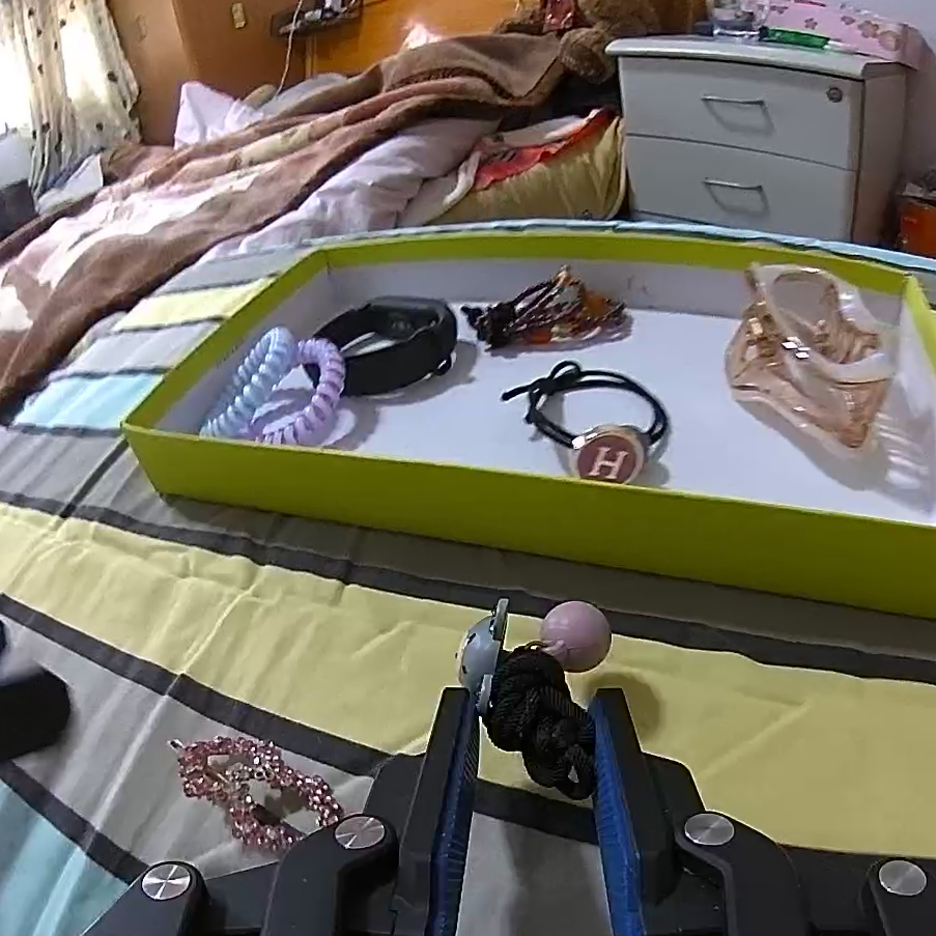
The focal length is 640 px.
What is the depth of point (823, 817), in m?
0.115
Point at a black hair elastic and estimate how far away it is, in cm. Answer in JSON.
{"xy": [614, 455], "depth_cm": 17.4}
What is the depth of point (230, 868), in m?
0.122
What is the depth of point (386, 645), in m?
0.160
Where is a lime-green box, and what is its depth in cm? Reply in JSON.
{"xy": [913, 552], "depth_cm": 12.7}
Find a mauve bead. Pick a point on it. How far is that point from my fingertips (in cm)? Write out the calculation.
Where the fingertips would meet: at (531, 726), depth ~ 12.9 cm
Mauve bead: at (573, 628), depth ~ 12.7 cm
Ahead = object depth - fingertip depth = 12.7 - 12.9 = -0.2 cm
Right of the fingertips ~ 0.8 cm
Down from the fingertips ~ -2.1 cm
Distance = sqrt(ahead**2 + right**2 + down**2) = sqrt((-0.2)**2 + 0.8**2 + (-2.1)**2) = 2.3 cm
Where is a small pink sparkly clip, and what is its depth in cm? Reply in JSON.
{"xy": [222, 768], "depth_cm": 13.8}
